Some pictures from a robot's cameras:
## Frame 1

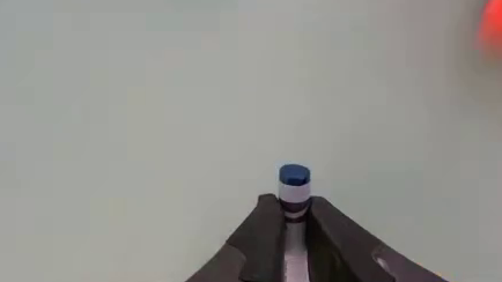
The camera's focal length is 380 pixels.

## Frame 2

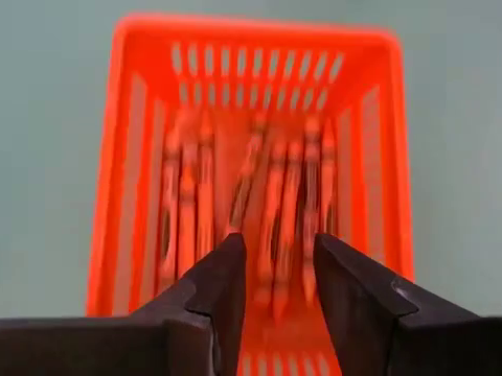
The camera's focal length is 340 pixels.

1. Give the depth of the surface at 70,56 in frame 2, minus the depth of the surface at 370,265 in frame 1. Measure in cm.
15.3 cm
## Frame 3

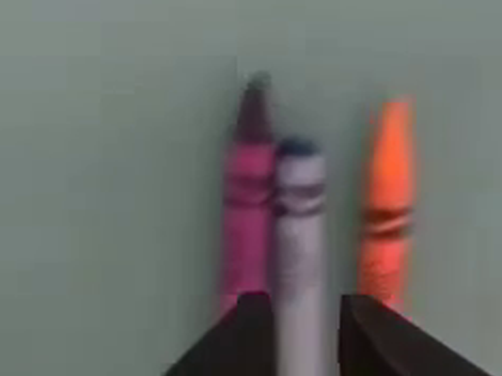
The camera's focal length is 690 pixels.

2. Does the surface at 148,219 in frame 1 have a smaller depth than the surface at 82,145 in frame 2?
no
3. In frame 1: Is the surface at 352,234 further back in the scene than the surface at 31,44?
no
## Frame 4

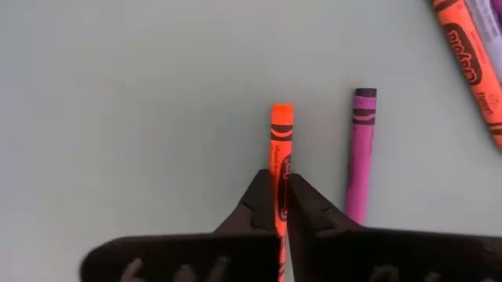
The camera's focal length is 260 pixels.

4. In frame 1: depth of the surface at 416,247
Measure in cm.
21.3 cm
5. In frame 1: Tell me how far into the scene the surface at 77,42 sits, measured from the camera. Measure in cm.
25.5 cm
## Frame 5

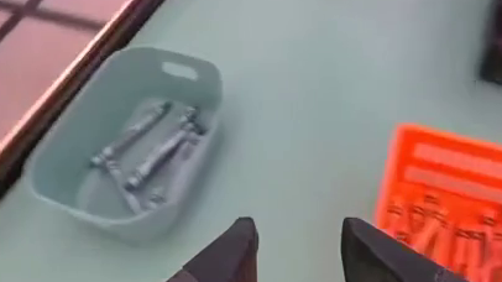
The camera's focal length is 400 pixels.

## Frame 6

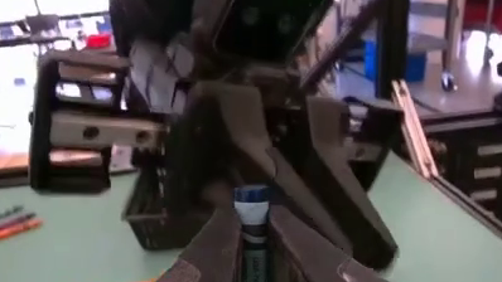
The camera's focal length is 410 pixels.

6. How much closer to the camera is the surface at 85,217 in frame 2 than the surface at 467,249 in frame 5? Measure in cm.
10.1 cm
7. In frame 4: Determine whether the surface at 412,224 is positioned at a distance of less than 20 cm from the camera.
yes
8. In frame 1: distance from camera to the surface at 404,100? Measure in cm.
22.0 cm
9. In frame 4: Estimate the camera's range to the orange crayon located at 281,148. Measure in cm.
10.2 cm
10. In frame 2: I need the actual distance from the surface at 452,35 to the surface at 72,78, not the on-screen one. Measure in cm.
24.5 cm
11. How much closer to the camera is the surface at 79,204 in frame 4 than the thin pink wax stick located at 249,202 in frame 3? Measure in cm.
5.1 cm
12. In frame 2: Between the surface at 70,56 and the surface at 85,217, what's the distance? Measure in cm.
10.8 cm
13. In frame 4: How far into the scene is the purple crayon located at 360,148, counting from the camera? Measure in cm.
10.6 cm
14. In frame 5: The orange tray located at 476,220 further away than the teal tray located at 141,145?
no
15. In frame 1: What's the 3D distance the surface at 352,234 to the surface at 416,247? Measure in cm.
15.8 cm
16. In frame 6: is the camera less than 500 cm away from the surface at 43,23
yes
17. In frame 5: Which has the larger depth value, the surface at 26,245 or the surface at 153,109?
the surface at 153,109
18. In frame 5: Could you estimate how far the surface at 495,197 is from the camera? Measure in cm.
31.0 cm
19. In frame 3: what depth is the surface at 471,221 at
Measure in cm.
17.8 cm
